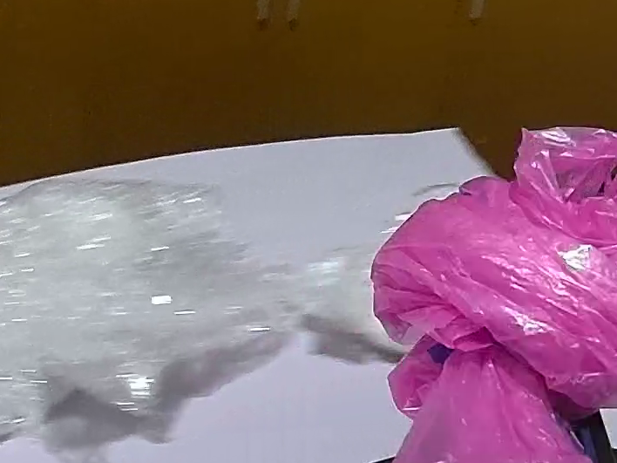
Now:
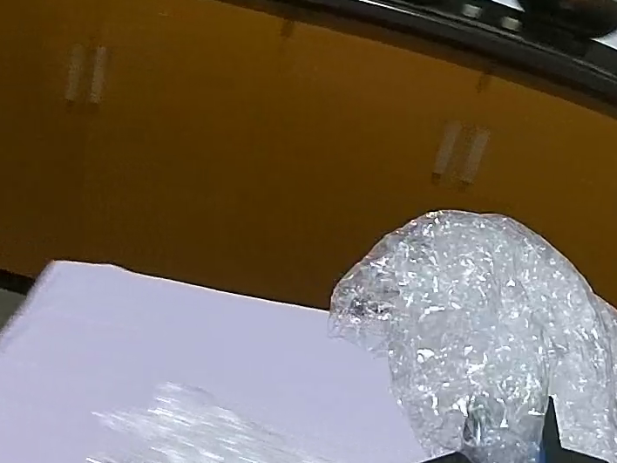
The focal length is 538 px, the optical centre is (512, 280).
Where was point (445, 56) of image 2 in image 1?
out of view
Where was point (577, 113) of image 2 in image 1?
out of view
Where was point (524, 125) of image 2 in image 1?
out of view
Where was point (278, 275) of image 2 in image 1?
hidden
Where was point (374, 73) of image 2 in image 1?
out of view
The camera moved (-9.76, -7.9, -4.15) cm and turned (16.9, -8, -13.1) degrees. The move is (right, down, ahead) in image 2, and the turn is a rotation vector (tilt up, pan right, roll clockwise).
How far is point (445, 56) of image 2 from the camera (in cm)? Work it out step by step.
In image 1: out of view, so can't triangulate
Depth by eye: about 92.9 cm
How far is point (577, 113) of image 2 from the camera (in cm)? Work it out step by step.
In image 1: out of view, so can't triangulate
Depth by eye: about 105.0 cm
